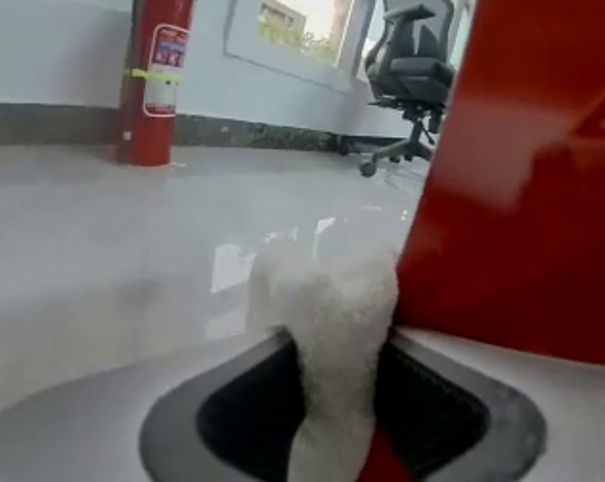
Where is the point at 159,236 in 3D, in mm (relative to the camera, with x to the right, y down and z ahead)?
(-190, -2, 373)

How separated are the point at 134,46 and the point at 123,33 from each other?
0.18 meters

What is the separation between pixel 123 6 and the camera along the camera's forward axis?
1.657 feet

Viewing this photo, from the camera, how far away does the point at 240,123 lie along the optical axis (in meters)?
0.91

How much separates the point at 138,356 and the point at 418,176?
1229 millimetres

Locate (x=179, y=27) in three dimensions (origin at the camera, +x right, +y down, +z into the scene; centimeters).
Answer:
(-27.0, -42.6, 47.6)

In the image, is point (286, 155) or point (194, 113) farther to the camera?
point (286, 155)

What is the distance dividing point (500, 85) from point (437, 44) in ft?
5.20

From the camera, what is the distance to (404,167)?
51.47 inches

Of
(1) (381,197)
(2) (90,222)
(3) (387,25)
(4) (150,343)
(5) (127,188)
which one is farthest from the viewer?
(3) (387,25)

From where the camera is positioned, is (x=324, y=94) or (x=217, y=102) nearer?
(x=217, y=102)

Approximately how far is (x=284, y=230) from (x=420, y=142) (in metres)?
0.95

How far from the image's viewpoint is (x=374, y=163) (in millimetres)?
995

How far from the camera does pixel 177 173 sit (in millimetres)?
602

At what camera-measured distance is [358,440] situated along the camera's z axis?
11.3 cm

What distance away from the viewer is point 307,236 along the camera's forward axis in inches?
18.66

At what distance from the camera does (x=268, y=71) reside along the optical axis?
0.89 metres

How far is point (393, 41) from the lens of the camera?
2.916ft

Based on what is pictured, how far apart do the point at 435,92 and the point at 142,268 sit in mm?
1037

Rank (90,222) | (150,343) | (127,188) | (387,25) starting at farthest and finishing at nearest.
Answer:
1. (387,25)
2. (127,188)
3. (90,222)
4. (150,343)

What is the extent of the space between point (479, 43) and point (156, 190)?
53.5 cm

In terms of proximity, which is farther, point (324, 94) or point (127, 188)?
point (324, 94)

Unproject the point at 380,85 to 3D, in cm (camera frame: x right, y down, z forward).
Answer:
(31.0, -62.9, 102.7)
